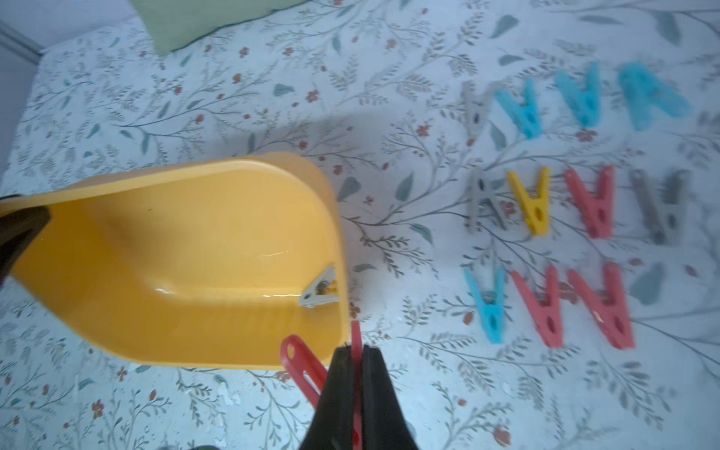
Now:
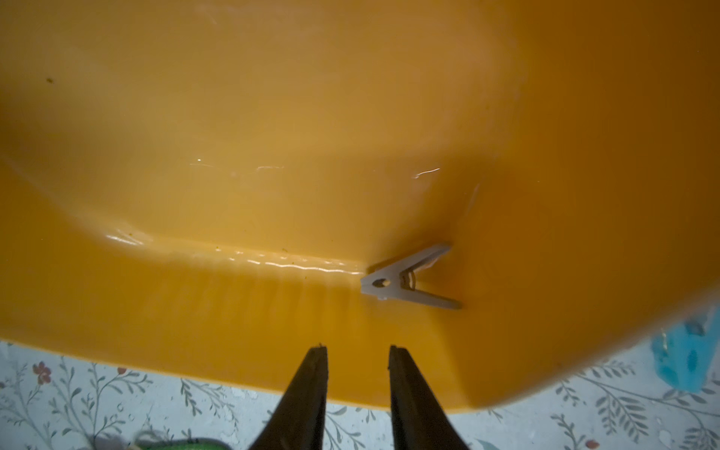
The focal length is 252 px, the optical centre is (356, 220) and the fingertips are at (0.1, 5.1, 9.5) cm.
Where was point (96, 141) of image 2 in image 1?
[163, 236]
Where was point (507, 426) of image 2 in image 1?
[406, 397]
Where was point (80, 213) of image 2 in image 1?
[148, 276]
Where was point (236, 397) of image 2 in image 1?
[227, 405]
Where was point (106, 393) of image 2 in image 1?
[139, 419]
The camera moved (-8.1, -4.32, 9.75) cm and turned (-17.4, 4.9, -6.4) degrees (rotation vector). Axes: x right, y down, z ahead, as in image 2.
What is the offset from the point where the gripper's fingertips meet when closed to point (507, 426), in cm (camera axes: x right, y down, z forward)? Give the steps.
In image 1: (406, 397)
Lens distortion: small
Without the rotation = (406, 397) rotated by (17.4, -4.9, 6.4) degrees = (365, 302)
Shift in x = 365 − 507 = -142 px
Pixels from centre = 365 − 356 = 9 px
Depth = (focal length × move right − pixels from centre × move ahead) ÷ shift = (252 × (-8.1) − 9 × 9.75) ÷ (-142) = (-2041.2 − 87.75) ÷ (-142) = -2128.95 ÷ (-142) = 15.0 cm
Right of the camera ≈ 9.0 cm
Down from the camera ≈ 11.5 cm
From the fingertips = (right, down, depth) − fingertips = (9.0, 11.5, 15.0) − (0.1, 5.1, 9.5) = (8.9, 6.4, 5.5) cm
Between the fingers? no
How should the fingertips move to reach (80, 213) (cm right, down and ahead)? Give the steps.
In image 1: (148, 276)
Lens distortion: small, but non-square pixels can throw off triangulation
Depth ≈ 15.2 cm
Right of the camera ≈ -16.8 cm
Down from the camera ≈ -0.4 cm
From the fingertips = (right, down, depth) − fingertips = (-16.8, -0.4, 15.2) − (0.1, 5.1, 9.5) = (-16.9, -5.5, 5.7) cm
Between the fingers? no
